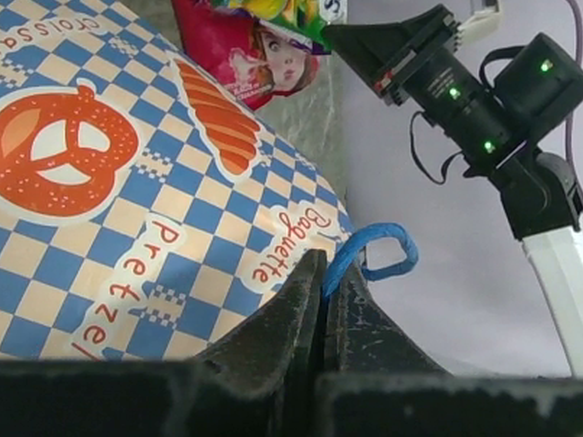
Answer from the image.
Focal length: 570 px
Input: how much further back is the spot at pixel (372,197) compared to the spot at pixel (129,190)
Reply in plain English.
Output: I'd say 74.5 cm.
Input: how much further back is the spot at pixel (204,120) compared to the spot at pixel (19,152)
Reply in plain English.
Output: I'd say 3.5 cm.
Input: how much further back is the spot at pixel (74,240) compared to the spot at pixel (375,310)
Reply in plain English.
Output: I'd say 7.8 cm.
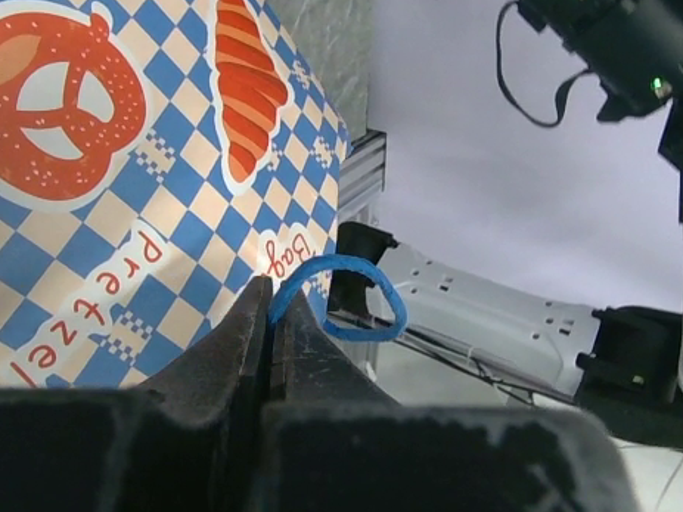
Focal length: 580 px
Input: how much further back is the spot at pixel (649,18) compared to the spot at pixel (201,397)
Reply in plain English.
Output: I'd say 17.3 cm.
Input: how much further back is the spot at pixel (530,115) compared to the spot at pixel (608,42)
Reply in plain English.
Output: I'd say 47.3 cm.
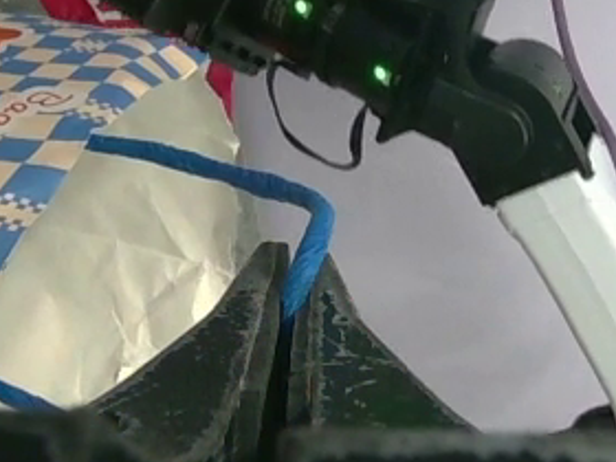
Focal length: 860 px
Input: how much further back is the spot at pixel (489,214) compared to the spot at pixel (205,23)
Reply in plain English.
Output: I'd say 37.7 cm.
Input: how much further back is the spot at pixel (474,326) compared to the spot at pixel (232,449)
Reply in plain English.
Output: I'd say 81.7 cm.
